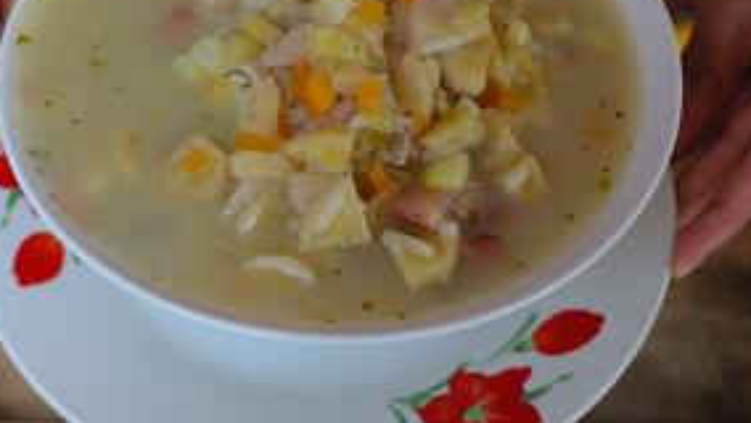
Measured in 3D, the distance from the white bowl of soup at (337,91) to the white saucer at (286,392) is 9 cm.
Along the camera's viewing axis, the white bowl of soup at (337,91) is 46 cm out.
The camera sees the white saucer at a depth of 52 cm.
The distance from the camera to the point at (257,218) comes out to 47 cm.
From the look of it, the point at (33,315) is 53 cm from the camera.
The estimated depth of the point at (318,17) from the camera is 47 cm.
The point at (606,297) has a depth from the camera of 52 cm.
